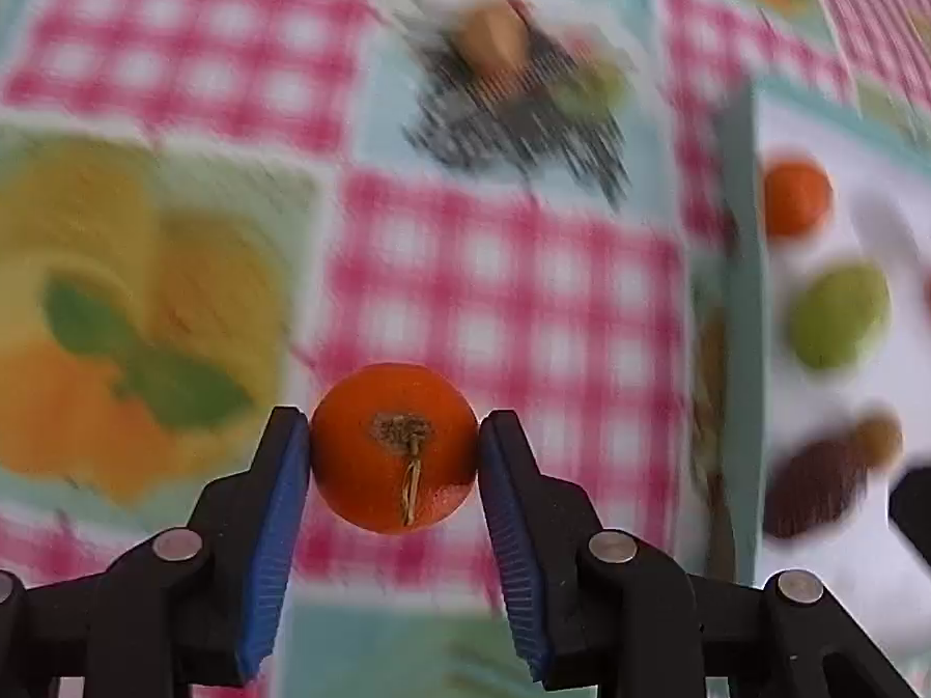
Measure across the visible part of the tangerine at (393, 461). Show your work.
Actual span ~ 3.5 cm
Opposite edges: (393, 363), (393, 533)
Span in pixels = 533 - 363 = 170 px
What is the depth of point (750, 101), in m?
0.206
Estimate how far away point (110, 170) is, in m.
0.183
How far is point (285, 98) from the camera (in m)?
0.202
